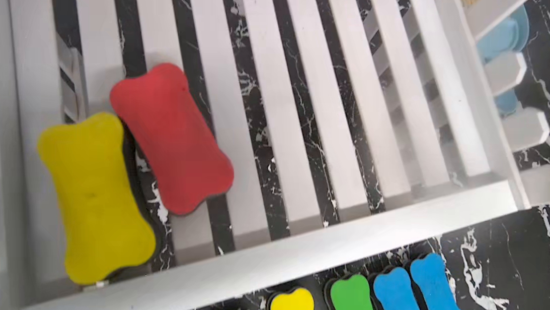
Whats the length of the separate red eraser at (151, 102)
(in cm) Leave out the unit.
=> 6.5
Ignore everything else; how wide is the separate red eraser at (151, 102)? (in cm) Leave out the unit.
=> 3.2
